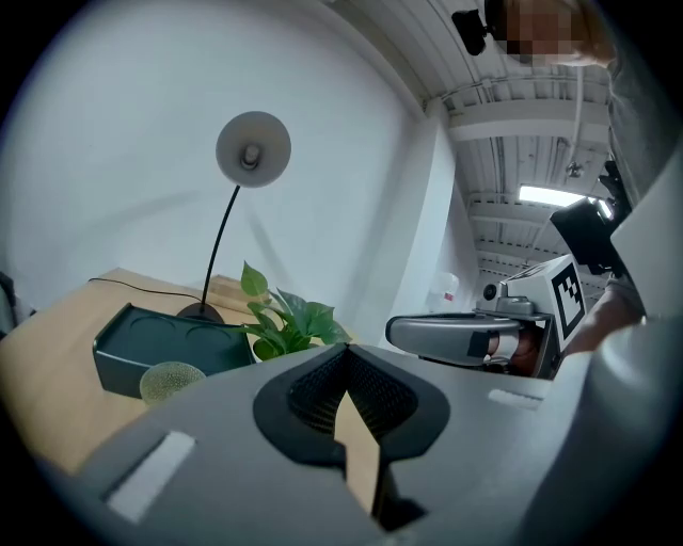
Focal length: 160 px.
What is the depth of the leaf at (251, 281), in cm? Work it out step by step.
Actual span ≈ 5.9 cm
Opposite edges: (242, 275), (266, 292)
Span in pixels = √((266 − 242)² + (292 − 275)²) = 29 px
Depth = focal length × actual span / span in pixels = 160 × 5.9 / 29 = 32.6 cm
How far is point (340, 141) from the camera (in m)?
0.749
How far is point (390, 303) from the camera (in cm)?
97.9
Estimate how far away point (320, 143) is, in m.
0.687
